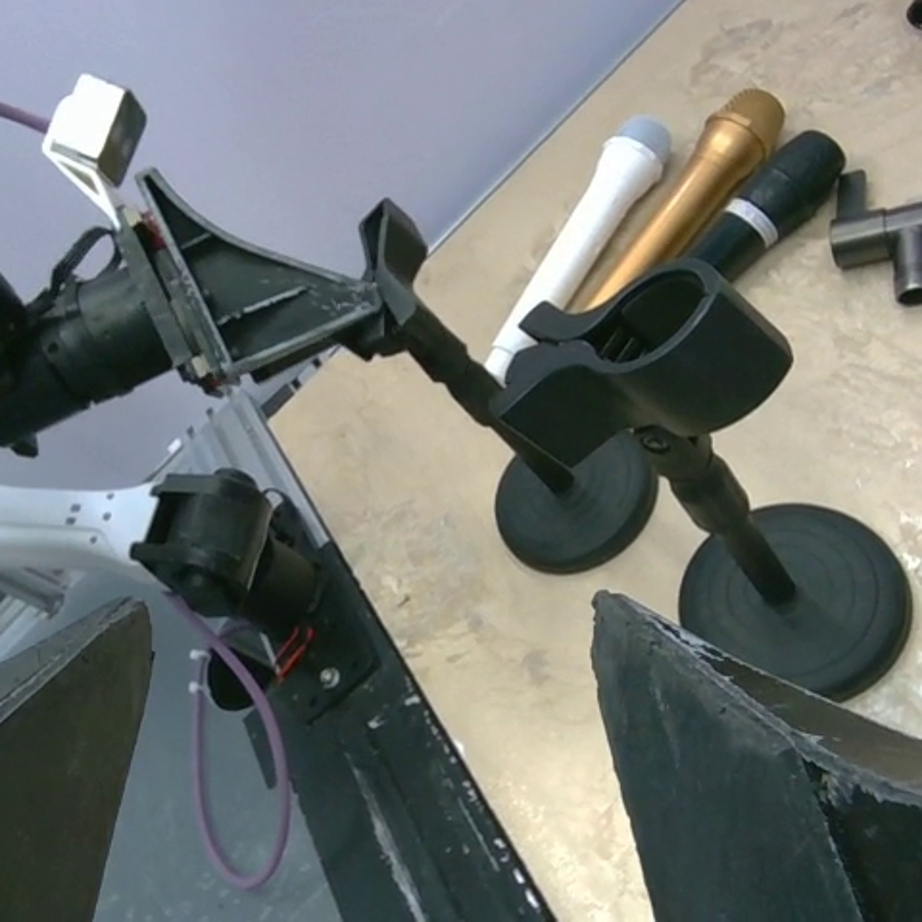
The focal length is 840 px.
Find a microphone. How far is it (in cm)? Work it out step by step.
Pixel: (784, 193)
Endpoints: (745, 183), (793, 231)
Span in pixels = √((793 - 745)² + (231 - 183)²) = 68 px
Actual span ≈ 4.3 cm
Distance from the camera = focal length × actual span / span in pixels = 840 × 4.3 / 68 = 53.1 cm
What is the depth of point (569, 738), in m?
0.471
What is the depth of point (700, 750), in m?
0.099
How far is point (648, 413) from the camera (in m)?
0.275
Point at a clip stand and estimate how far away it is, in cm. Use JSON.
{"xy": [659, 365], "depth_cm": 24.8}
